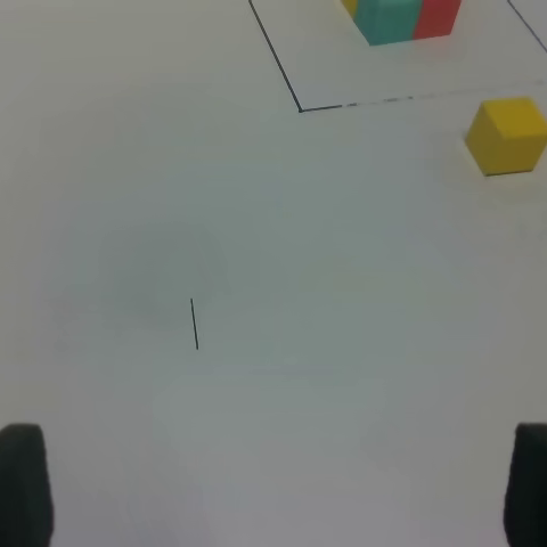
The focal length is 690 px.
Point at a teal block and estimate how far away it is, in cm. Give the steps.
Position in the image: (385, 22)
Edges: (356, 22), (416, 22)
Size in the image = 416 − 356 = 60 px
Actual size ≈ 5.2 cm
Depth = focal length × actual size ÷ size in the image = 690 × 5.2 ÷ 60 = 59.8 cm
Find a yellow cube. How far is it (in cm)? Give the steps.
Position in the image: (508, 136)
Edges: (505, 99), (512, 172)
Size in the image = √((512 − 505)² + (172 − 99)²) = 73 px
Actual size ≈ 5.3 cm
Depth = focal length × actual size ÷ size in the image = 690 × 5.3 ÷ 73 = 50.1 cm
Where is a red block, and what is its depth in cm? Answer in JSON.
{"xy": [431, 25], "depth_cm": 59.4}
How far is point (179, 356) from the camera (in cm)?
40.5
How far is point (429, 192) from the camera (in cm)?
49.9
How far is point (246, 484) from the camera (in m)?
0.364
